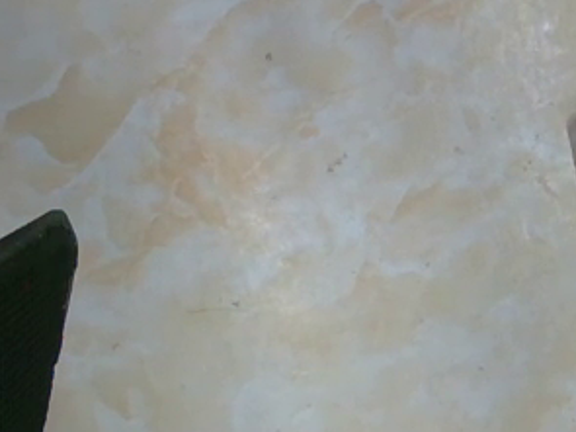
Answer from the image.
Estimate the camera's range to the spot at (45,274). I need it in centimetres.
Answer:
The spot at (45,274) sits about 13.5cm away.
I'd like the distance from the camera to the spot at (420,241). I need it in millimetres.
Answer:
311mm, roughly.
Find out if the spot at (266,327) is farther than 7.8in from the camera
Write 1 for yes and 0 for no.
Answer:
1
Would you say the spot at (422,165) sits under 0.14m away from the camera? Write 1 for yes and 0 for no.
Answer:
0
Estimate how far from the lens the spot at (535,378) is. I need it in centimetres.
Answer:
33.2cm, roughly.
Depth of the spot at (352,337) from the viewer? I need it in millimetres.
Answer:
That's 319mm.
